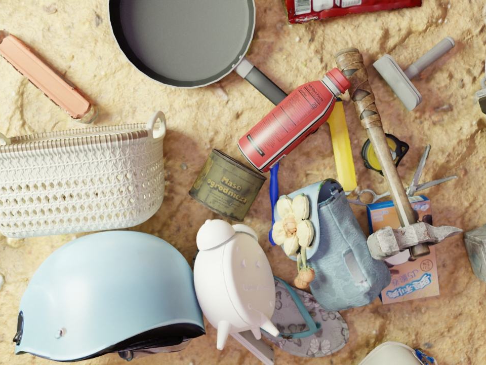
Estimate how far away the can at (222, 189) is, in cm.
67.0
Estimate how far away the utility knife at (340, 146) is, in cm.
69.3
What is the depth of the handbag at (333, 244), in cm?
65.4
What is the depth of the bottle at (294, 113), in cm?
65.9
